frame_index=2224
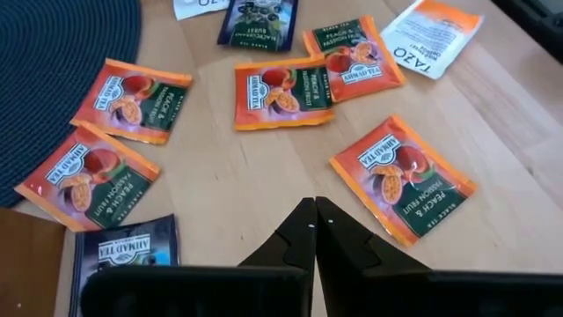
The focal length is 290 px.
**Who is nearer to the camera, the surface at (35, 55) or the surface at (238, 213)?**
The surface at (238, 213)

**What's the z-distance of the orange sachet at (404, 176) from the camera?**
0.192 meters

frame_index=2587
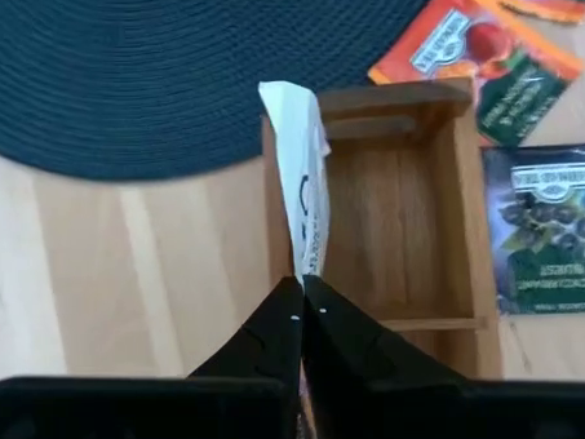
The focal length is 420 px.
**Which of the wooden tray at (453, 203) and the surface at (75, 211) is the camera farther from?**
The surface at (75, 211)

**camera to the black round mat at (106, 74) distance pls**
0.222 meters

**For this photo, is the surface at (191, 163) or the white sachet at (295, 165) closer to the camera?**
The white sachet at (295, 165)

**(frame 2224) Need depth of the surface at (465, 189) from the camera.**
0.186 meters

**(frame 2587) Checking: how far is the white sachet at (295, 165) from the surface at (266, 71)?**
0.128 meters

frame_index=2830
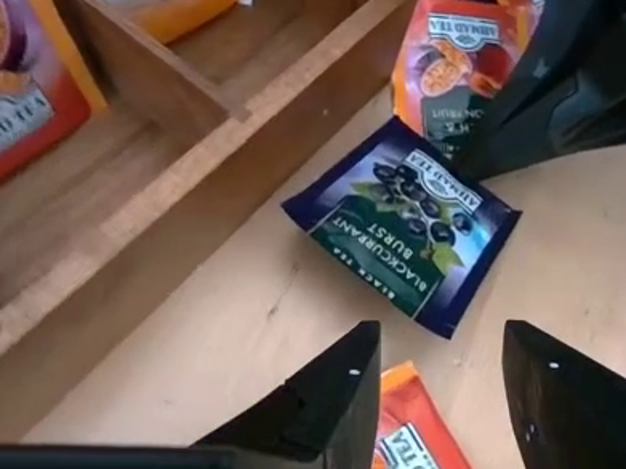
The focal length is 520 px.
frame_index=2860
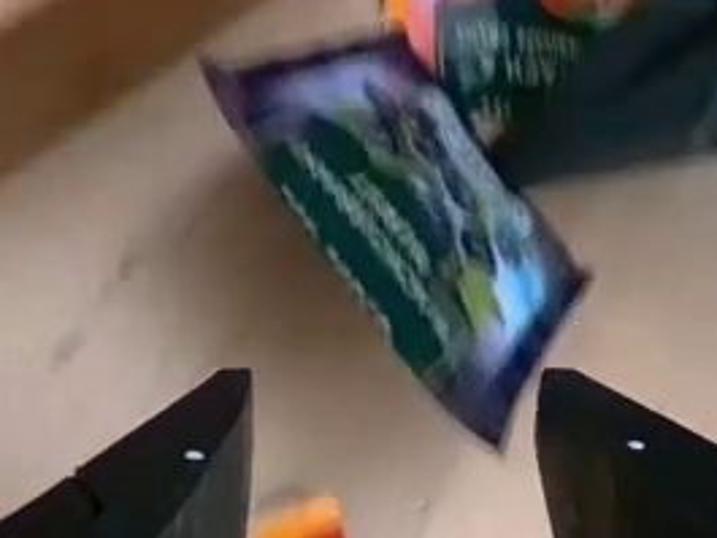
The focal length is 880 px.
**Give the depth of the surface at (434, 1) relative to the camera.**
0.183 meters

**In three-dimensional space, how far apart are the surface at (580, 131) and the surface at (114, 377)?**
0.096 meters

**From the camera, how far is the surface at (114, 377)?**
0.134 meters

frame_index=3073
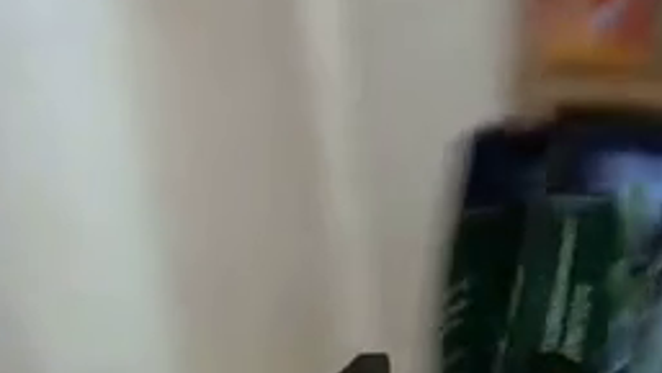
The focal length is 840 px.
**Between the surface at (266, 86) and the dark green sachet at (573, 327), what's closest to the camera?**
The dark green sachet at (573, 327)

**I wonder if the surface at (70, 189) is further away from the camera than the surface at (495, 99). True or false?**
True

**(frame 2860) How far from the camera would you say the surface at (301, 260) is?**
0.154 meters

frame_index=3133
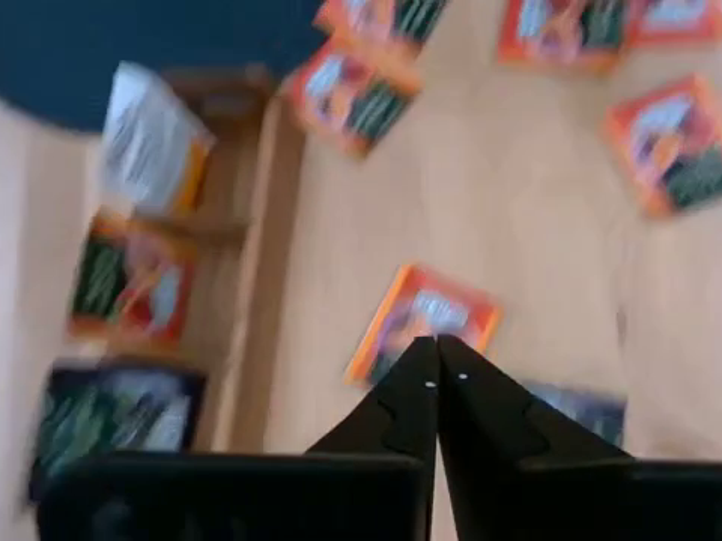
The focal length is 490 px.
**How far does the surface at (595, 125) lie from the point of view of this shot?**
0.295 meters

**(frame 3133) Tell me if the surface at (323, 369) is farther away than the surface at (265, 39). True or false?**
False

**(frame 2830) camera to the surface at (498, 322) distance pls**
0.177 meters

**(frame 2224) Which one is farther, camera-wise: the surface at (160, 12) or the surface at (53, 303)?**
The surface at (160, 12)

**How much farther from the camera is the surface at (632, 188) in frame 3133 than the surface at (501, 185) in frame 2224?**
0.090 meters

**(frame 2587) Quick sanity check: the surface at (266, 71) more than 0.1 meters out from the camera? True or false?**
True

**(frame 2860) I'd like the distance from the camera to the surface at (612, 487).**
0.078 meters

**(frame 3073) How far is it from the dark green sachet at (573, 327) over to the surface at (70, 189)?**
0.148 meters

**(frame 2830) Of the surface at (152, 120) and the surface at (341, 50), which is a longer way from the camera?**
The surface at (152, 120)

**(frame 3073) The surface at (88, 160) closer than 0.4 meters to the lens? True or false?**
True

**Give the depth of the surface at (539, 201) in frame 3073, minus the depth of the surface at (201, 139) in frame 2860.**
-0.036 meters

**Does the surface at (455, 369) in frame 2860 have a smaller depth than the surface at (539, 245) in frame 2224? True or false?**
True

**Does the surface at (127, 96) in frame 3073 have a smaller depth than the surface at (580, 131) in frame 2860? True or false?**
False

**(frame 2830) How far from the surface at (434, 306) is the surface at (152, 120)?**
0.112 meters

